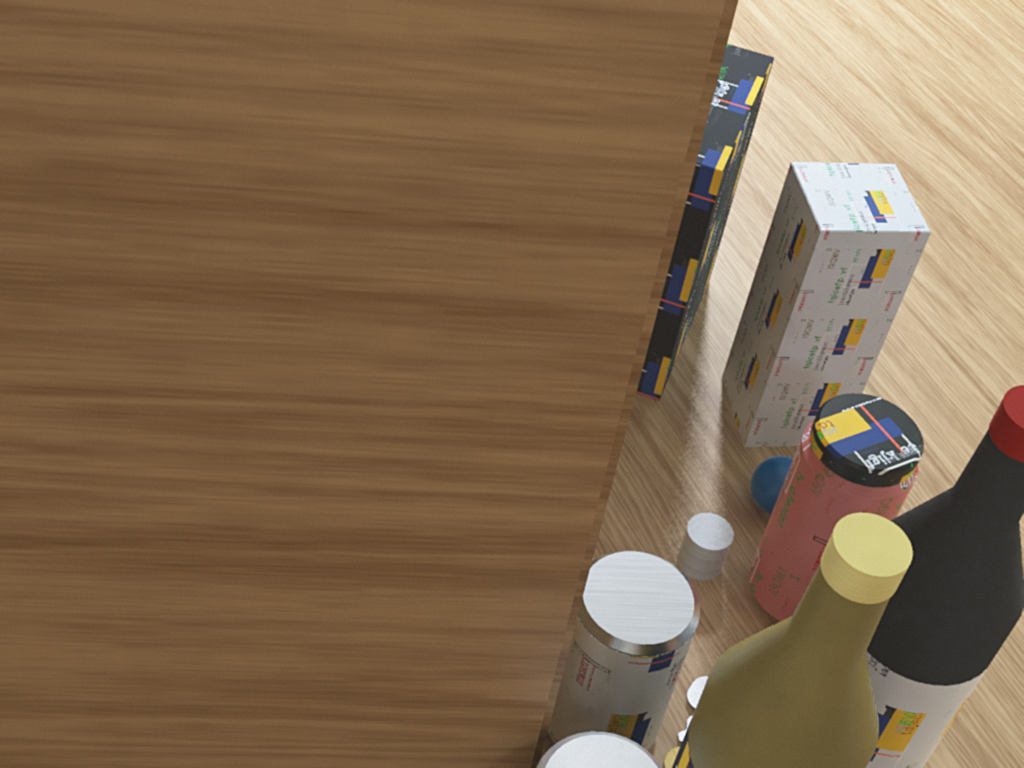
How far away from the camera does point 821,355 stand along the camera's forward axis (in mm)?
902

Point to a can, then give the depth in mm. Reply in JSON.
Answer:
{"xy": [626, 648], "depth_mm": 687}

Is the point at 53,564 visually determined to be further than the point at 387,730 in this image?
No

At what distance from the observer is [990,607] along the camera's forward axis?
626mm

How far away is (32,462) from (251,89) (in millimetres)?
186

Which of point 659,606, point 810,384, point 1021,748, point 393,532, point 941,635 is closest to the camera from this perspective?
point 393,532

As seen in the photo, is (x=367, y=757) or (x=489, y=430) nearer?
(x=489, y=430)

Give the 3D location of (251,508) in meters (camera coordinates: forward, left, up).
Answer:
(0.526, 0.099, -0.047)

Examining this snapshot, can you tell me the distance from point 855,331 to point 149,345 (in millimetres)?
549

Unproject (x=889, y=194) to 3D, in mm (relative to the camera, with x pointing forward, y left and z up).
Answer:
(858, -235, 118)

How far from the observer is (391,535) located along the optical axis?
0.541 meters

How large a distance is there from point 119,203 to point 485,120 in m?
0.115

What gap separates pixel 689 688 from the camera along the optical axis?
0.812m

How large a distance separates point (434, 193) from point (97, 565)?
0.228 m

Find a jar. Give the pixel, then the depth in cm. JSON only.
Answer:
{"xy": [831, 485], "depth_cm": 76.5}

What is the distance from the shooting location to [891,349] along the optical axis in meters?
1.052

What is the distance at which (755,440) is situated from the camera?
95.6cm

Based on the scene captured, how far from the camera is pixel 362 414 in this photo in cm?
49.1

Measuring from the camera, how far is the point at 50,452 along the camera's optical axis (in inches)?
19.62
